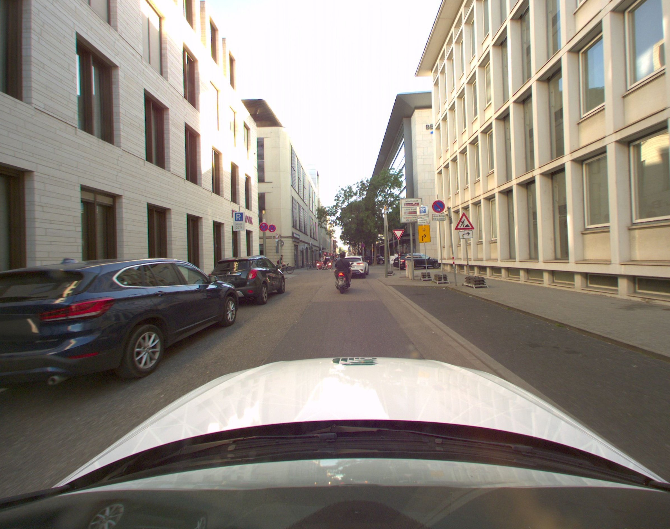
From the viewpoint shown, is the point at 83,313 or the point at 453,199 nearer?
the point at 83,313

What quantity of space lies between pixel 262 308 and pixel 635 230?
391 inches

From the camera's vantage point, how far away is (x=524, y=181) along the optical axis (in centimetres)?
986

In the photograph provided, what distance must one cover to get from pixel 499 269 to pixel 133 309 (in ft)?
43.7

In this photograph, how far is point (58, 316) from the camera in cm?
321

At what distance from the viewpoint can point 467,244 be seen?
15319mm

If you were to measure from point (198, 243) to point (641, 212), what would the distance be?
16.0 meters

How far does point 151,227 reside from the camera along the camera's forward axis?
10.8 metres

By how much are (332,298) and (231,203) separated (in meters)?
10.9

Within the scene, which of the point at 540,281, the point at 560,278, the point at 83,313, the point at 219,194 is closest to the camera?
the point at 83,313

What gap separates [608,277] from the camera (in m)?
6.96

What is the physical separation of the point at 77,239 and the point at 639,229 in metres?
14.0

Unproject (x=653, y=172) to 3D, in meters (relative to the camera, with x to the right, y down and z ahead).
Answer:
(7.32, -2.08, 5.77)

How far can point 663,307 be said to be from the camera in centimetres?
533

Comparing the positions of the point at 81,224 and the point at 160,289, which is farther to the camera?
the point at 81,224

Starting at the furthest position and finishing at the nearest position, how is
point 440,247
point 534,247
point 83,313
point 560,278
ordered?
1. point 440,247
2. point 534,247
3. point 560,278
4. point 83,313

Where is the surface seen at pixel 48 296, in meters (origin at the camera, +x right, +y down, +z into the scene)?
(-3.11, 0.34, 3.19)

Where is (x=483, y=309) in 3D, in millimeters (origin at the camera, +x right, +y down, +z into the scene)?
(3827, 1133, 6826)

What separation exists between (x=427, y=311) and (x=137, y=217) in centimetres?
986

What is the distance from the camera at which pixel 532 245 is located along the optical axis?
1021cm

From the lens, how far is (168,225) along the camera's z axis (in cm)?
1144

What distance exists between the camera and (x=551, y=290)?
8332 mm

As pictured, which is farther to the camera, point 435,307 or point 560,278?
point 560,278
